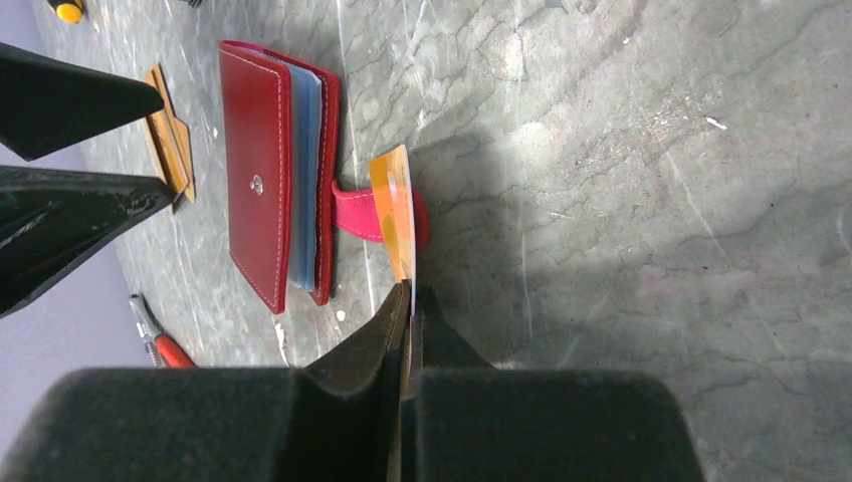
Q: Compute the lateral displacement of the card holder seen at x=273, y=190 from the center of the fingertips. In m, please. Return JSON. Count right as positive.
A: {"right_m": -0.057}
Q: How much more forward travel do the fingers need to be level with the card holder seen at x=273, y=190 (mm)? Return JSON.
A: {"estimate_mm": 42}
